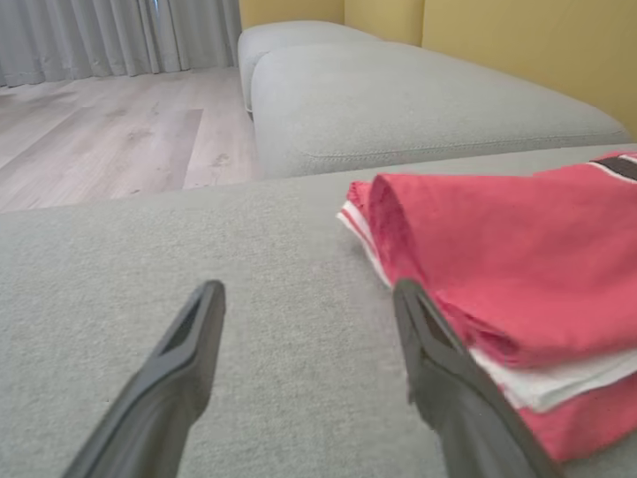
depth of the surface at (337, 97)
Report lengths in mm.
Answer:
755 mm
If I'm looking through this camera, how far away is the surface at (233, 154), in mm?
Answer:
1627 mm
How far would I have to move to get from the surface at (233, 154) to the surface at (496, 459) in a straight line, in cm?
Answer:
163.9 cm
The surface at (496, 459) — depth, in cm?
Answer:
6.3 cm
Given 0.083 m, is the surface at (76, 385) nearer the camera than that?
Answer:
Nope
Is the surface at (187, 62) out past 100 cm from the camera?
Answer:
Yep
